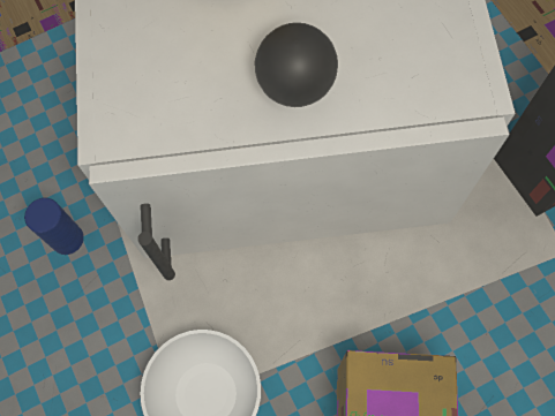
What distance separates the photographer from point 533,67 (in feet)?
2.39

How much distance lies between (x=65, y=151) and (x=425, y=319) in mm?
392

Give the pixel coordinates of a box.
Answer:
[397,403]

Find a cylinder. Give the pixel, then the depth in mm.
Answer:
(53, 226), 603 mm

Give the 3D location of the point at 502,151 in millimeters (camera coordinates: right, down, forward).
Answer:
(213, -54, 669)

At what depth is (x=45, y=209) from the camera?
60.8cm

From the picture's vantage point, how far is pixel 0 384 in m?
0.63

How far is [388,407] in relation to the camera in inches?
19.72

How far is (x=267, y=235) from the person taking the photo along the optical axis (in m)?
0.64

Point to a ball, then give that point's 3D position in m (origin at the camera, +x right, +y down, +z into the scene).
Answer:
[295, 65], at (0.012, -0.092, 0.448)

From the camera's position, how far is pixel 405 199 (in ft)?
1.94

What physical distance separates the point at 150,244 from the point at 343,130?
0.16 metres

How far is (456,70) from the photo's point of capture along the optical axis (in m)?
0.50

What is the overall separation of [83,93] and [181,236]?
16.5 centimetres

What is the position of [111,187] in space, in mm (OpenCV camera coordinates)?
(-118, -15, 492)

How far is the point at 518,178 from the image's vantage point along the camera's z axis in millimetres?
666
